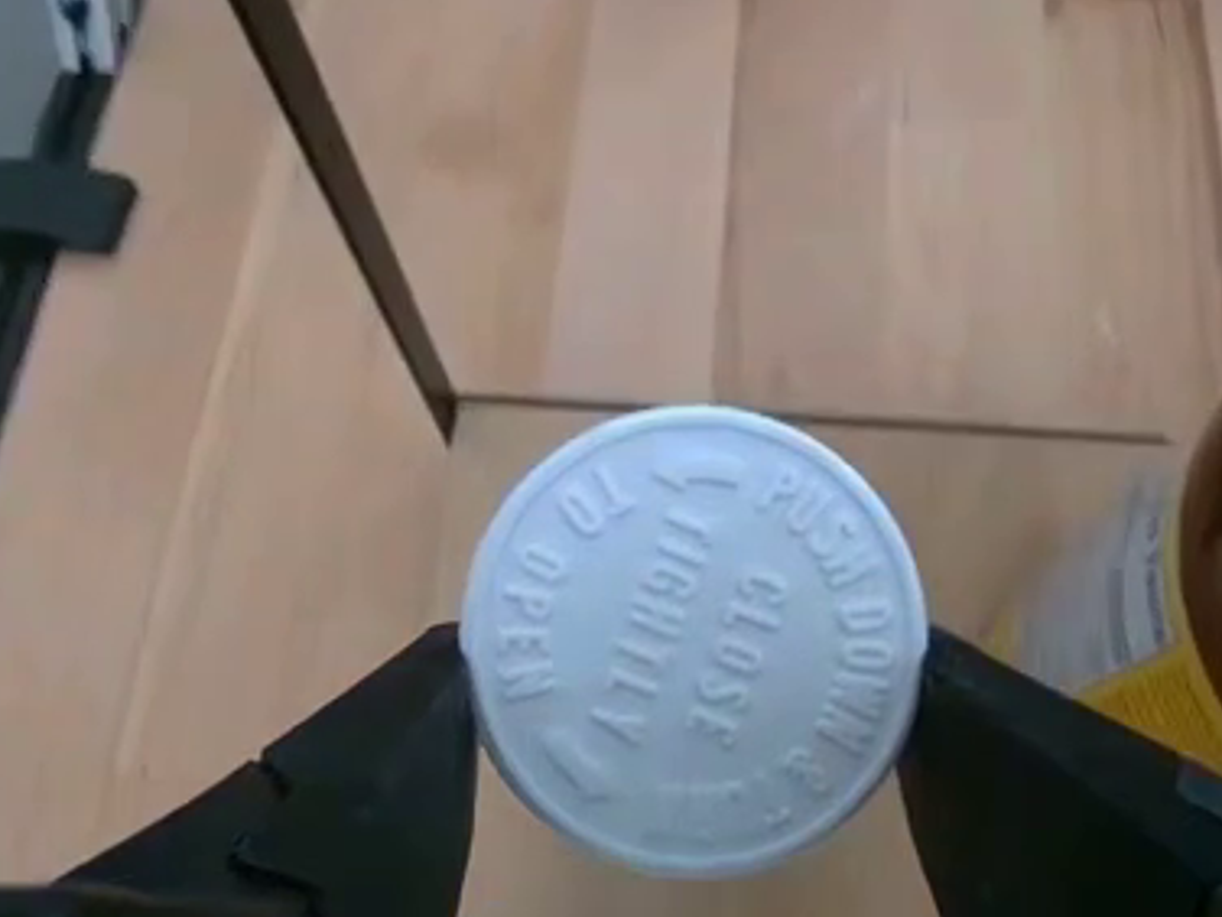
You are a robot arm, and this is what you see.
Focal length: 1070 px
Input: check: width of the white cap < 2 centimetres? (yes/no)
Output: No
